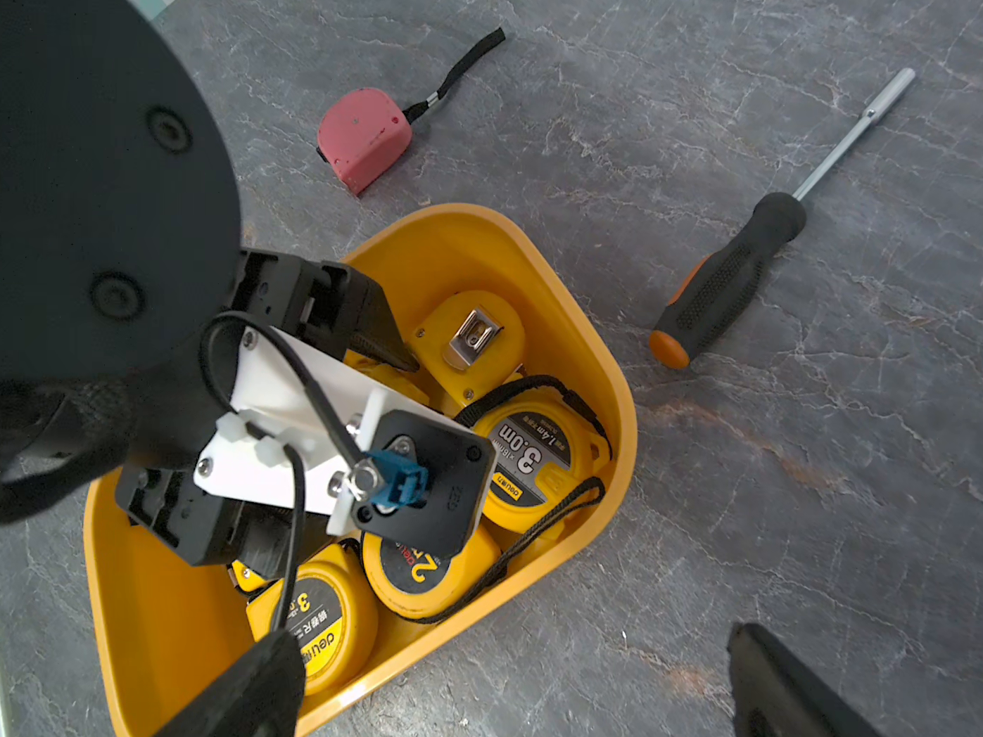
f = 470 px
pointing line of jaws within 0.043 m of the screwdriver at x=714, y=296
Reply YES or NO.
NO.
Would the gripper have to move left or right to meet the tape measure at x=419, y=583?
Left.
Along the approach vector, what's the offset from the TCP to the screwdriver? [m]
Roughly 0.153 m.
